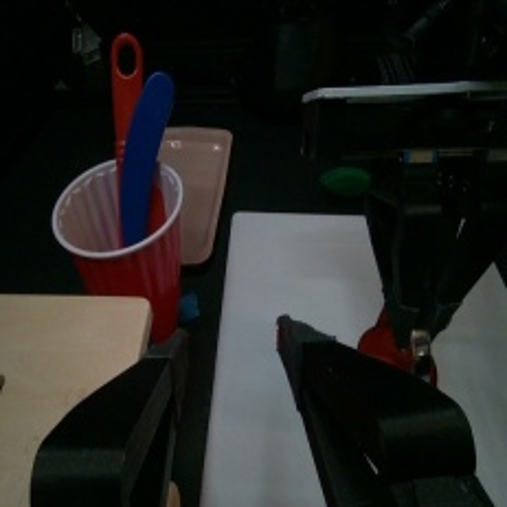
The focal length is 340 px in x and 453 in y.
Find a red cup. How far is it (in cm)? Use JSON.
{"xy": [86, 222], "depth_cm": 27.9}
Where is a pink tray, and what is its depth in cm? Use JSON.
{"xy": [200, 154], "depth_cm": 47.3}
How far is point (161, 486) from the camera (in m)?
0.105
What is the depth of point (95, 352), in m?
0.181
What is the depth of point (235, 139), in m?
0.490
